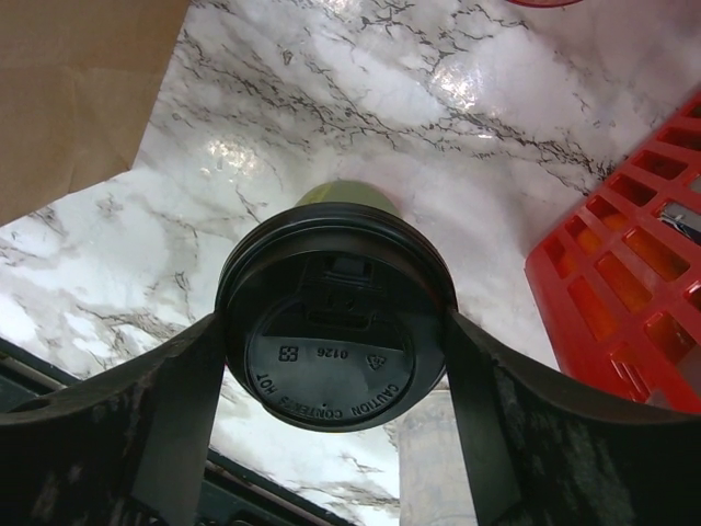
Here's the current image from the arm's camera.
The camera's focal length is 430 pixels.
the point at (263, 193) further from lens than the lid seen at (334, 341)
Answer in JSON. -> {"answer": true}
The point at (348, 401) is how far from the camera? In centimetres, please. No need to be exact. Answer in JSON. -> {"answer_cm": 15}
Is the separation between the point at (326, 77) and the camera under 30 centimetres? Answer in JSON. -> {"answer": true}
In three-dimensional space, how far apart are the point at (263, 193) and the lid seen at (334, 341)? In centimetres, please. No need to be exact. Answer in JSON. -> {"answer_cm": 14}
